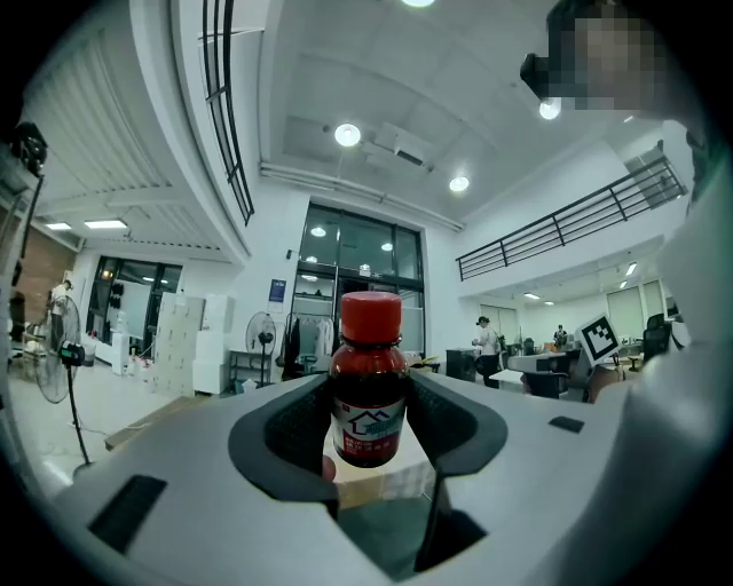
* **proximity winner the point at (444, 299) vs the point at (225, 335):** point at (225, 335)
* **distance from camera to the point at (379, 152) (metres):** 3.59
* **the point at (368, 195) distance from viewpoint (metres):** 4.54
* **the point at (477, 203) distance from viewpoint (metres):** 5.34
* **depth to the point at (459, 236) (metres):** 5.88
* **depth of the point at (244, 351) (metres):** 2.70
